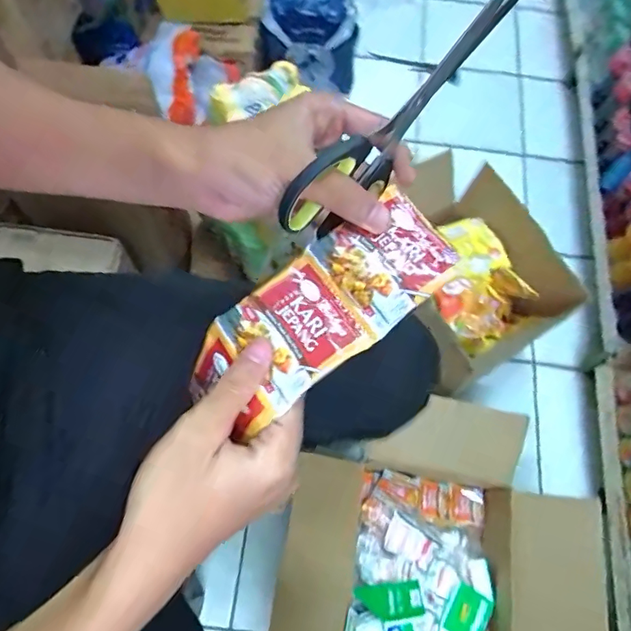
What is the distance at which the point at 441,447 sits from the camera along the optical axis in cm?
88.4

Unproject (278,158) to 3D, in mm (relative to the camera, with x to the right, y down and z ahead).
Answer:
(-21, -89, 270)

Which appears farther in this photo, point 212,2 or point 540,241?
point 212,2

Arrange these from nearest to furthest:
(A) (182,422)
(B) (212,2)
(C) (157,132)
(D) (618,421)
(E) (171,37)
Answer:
(A) (182,422)
(C) (157,132)
(D) (618,421)
(E) (171,37)
(B) (212,2)

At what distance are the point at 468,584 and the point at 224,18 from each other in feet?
4.60

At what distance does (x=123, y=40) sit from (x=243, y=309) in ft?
3.89

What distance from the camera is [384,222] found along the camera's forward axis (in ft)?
0.92

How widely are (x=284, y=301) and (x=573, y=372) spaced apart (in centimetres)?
102.2

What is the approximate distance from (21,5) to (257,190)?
0.77 metres

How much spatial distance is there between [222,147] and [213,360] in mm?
125

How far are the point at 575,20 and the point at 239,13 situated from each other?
3.439ft

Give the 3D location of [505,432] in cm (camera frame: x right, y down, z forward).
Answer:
(33.2, 20.5, 83.5)

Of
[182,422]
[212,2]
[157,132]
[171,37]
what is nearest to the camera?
[182,422]

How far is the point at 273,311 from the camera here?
0.28 m

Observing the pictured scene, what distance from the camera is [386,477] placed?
947 mm

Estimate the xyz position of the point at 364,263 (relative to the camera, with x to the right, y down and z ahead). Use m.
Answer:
(0.029, -0.030, 0.281)

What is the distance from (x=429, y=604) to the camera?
33.12 inches

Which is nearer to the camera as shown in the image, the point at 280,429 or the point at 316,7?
the point at 280,429

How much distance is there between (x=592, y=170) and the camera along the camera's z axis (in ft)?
4.19

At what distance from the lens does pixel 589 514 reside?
2.569 ft

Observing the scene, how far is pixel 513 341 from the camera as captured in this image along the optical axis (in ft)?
3.33

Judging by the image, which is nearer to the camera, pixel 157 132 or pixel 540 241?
pixel 157 132

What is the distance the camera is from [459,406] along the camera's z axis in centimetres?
86.2
